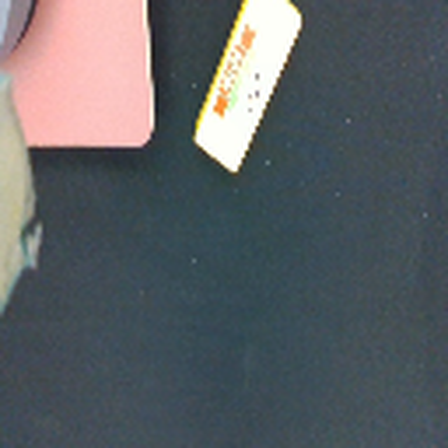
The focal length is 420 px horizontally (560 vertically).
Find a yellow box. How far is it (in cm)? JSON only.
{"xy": [246, 85], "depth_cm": 26.8}
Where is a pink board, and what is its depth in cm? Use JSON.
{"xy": [78, 78], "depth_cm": 24.5}
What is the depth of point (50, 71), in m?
0.24
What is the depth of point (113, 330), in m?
0.33
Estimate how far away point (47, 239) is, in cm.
30.6
